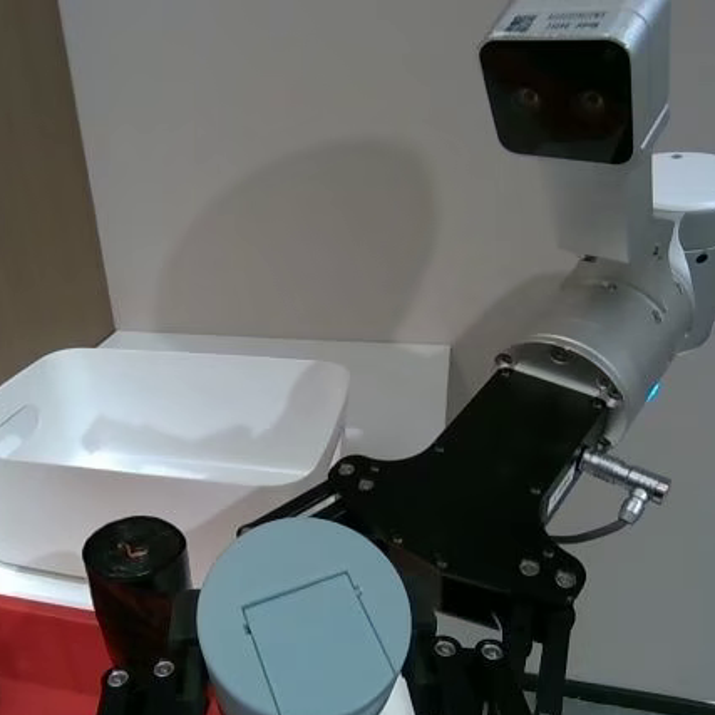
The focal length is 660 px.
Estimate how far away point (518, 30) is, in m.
0.171
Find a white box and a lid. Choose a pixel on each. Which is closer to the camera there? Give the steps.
White box: pixel (99, 436), depth ≈ 66.5 cm
Lid: pixel (305, 610), depth ≈ 15.6 cm
Compare the depths: 15.6 < 66.5
Answer: lid
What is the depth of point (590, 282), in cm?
27.0
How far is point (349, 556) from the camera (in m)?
0.164
